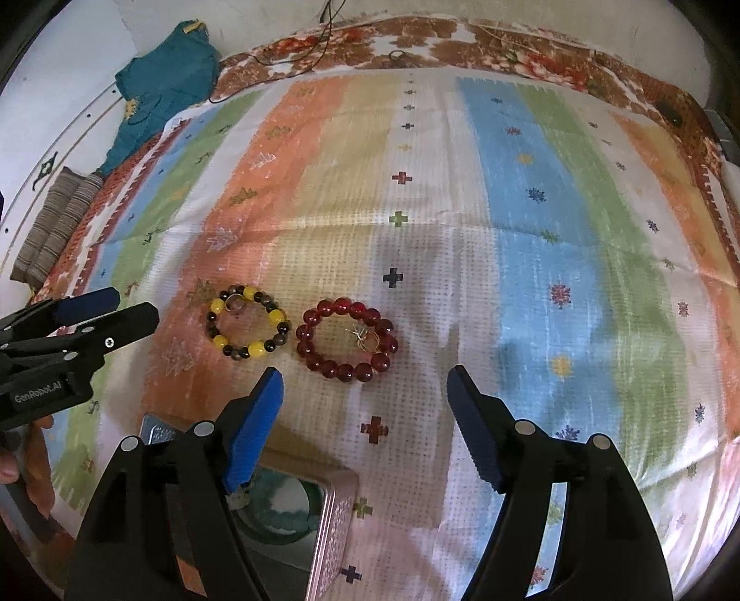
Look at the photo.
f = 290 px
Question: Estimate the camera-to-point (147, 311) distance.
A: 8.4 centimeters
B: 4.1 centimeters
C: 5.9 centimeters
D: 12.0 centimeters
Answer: D: 12.0 centimeters

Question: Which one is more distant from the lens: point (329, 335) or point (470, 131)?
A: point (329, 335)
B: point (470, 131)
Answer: B: point (470, 131)

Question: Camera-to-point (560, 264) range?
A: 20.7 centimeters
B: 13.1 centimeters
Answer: A: 20.7 centimeters

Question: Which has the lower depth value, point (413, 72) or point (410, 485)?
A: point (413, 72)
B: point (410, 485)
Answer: B: point (410, 485)

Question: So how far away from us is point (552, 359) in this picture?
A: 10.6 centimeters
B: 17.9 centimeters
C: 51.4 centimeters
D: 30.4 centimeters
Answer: B: 17.9 centimeters

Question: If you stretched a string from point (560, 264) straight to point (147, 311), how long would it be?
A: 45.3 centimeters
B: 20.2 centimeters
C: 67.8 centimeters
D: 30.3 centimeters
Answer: D: 30.3 centimeters

